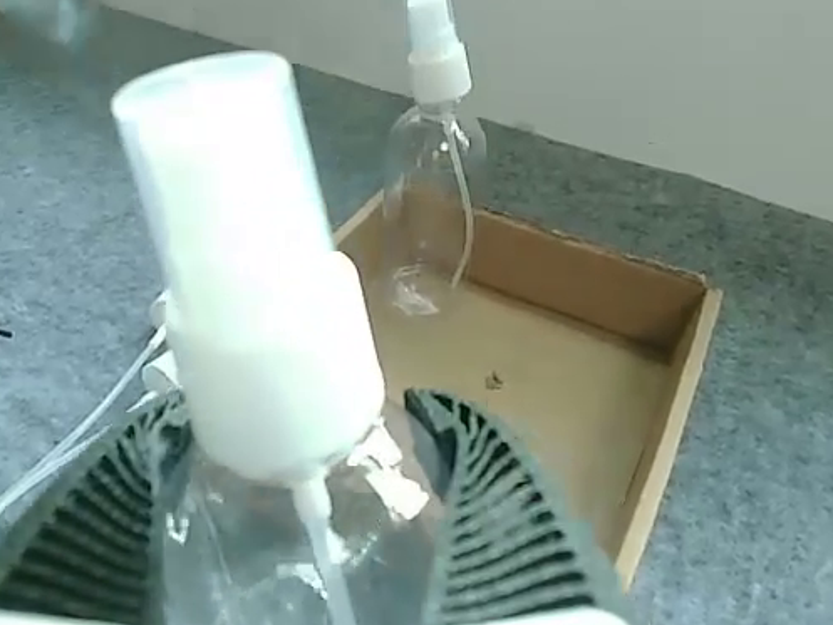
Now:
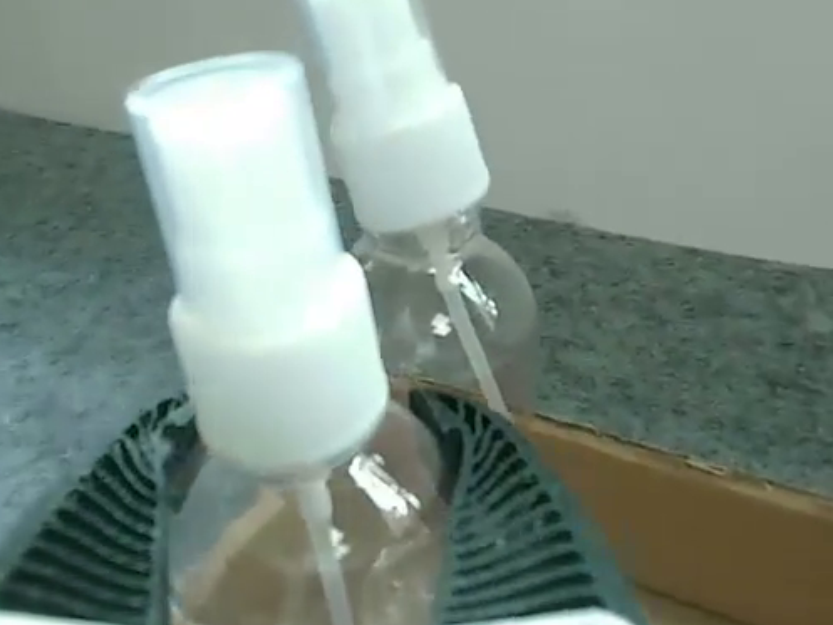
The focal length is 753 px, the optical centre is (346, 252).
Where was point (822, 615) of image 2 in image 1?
[603, 308]
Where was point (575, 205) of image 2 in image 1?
[534, 120]
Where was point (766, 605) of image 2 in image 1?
[579, 304]
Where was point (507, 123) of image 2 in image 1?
[497, 62]
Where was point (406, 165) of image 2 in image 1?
[439, 75]
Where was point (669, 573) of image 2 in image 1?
[538, 290]
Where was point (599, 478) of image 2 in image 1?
[509, 241]
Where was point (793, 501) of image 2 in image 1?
[593, 250]
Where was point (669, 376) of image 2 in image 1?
[566, 218]
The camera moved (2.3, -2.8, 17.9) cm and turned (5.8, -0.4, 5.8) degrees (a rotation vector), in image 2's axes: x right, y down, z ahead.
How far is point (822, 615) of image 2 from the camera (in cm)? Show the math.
In image 1: (603, 308)
Lens distortion: small
Without the rotation = (603, 308) rotated by (-5.8, 0.4, -5.8) degrees = (620, 359)
Parallax in y = 359 - 615 = -256 px
Pixels from centre = 359 - 252 = 107 px
Depth = (focal length × move down - pixels from centre × move ahead) / parallax = (753 × (-2.8) - 107 × 17.9) / (-256) = (-2108.4 - 1915.3) / (-256) = -4023.7 / (-256) = 15.7 cm
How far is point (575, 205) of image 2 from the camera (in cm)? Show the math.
In image 1: (534, 120)
Lens distortion: small
Without the rotation = (534, 120) rotated by (-5.8, 0.4, -5.8) degrees = (527, 179)
Parallax in x = 527 - 575 = -48 px
Pixels from centre = 527 - 346 = 181 px
Depth = (focal length × move right - pixels from centre × move ahead) / parallax = (753 × 2.3 - 181 × 17.9) / (-48) = (1731.9 - 3239.9) / (-48) = -1508 / (-48) = 31.4 cm
